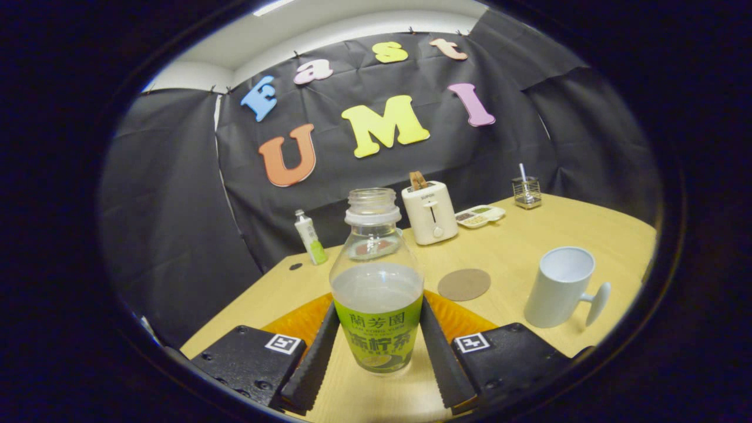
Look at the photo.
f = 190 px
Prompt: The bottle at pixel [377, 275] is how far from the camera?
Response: Approximately 10.0 cm.

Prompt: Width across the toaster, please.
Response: Approximately 12.2 cm.

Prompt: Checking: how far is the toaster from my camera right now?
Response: Approximately 46.5 cm.

